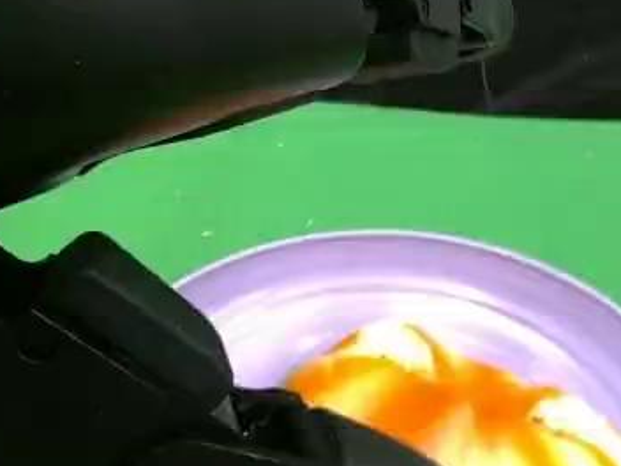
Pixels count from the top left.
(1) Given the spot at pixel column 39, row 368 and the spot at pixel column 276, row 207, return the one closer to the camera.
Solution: The spot at pixel column 39, row 368
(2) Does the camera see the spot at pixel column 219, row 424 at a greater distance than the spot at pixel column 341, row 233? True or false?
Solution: False
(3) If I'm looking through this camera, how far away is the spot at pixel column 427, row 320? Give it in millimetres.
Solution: About 270 mm
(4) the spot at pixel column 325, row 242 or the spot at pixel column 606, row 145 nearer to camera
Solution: The spot at pixel column 325, row 242
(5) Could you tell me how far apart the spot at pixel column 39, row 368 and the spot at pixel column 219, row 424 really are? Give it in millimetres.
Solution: About 26 mm
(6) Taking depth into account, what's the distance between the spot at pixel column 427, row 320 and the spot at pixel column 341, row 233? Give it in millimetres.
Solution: About 53 mm
